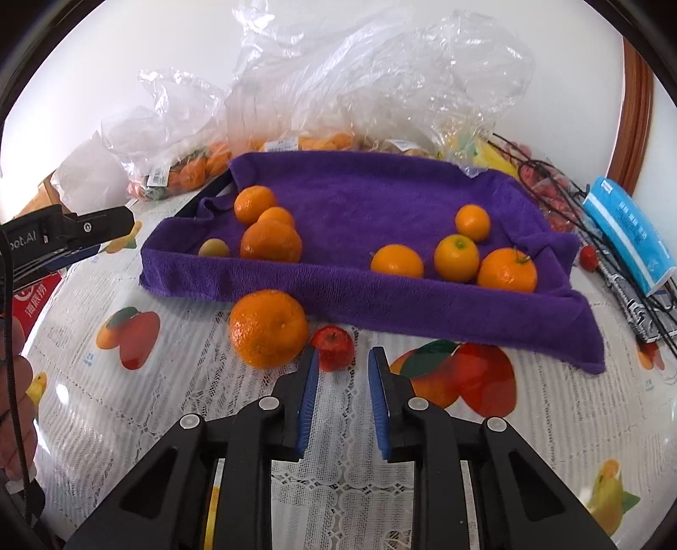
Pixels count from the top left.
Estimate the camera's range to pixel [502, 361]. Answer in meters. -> approx. 0.137 meters
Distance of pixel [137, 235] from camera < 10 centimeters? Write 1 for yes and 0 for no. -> 0
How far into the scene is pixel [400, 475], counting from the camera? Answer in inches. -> approx. 3.9 inches
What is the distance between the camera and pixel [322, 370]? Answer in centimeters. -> approx. 14.0 centimeters
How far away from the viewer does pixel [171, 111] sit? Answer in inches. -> approx. 8.0 inches
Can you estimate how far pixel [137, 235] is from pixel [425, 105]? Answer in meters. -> approx. 0.365 meters
